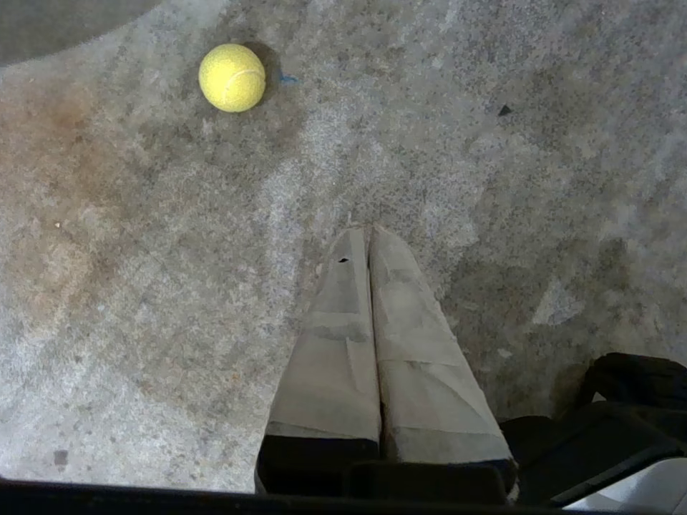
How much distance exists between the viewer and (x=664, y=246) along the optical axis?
54.9cm

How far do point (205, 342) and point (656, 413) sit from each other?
0.45m

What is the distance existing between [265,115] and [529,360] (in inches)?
16.60

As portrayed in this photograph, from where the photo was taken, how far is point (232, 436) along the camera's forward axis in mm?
568

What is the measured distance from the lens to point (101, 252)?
529 mm

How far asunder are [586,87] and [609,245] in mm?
179

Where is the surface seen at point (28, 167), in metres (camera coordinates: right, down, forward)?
(-0.360, -0.103, 0.512)

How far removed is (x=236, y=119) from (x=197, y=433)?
38.2 centimetres

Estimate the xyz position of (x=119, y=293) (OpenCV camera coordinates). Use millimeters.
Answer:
(-266, 43, 536)

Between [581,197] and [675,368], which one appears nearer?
[675,368]

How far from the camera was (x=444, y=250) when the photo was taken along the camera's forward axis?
1.778 feet

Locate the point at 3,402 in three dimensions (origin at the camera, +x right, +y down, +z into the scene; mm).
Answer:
(-425, 181, 554)

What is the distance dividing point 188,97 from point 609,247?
50.6 centimetres

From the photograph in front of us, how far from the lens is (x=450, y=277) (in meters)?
0.55

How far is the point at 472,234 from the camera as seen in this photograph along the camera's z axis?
540 millimetres

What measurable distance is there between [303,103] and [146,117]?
176 millimetres

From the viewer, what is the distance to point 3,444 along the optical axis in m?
0.56

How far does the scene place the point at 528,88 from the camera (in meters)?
0.52

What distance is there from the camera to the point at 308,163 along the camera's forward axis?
52.2 centimetres
